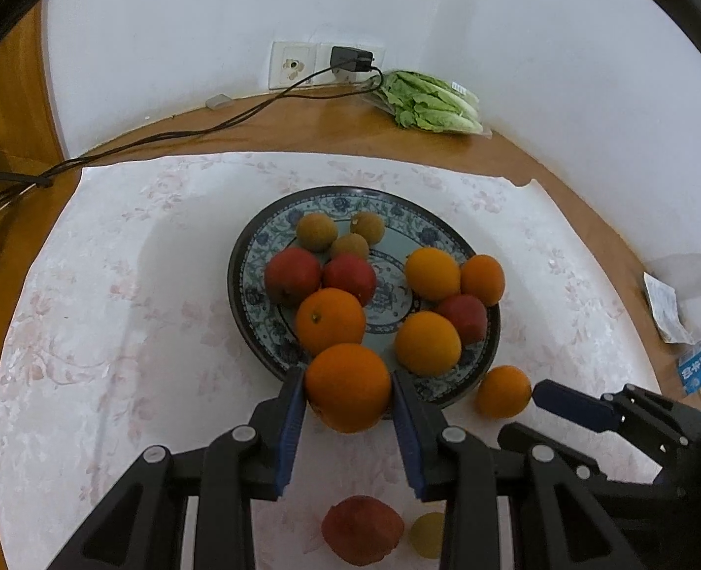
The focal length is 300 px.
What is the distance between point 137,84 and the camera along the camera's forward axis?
254 mm

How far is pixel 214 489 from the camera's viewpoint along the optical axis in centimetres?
5.3

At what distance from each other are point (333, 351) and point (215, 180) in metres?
0.205

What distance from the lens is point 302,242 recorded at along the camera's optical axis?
0.631ft

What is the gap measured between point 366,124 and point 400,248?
0.871 feet

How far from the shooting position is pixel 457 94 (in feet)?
1.414

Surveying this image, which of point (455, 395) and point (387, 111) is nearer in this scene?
point (455, 395)

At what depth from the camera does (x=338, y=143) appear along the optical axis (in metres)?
0.332

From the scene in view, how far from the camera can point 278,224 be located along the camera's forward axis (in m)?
0.200

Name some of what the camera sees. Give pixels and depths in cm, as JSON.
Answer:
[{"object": "blue patterned plate", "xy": [253, 253], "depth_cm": 18.0}]

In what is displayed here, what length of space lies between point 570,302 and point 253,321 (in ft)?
0.927

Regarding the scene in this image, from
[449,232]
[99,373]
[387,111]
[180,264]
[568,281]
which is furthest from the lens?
[387,111]

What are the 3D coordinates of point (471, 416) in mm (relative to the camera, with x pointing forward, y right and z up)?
(157, 72, -77)

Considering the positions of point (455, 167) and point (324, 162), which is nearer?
point (324, 162)

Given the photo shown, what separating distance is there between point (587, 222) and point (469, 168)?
27.4 cm

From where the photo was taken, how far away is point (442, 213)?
274 mm

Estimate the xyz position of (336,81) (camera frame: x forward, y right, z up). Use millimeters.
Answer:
(482, -25, 390)

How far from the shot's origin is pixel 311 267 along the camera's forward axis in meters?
0.158
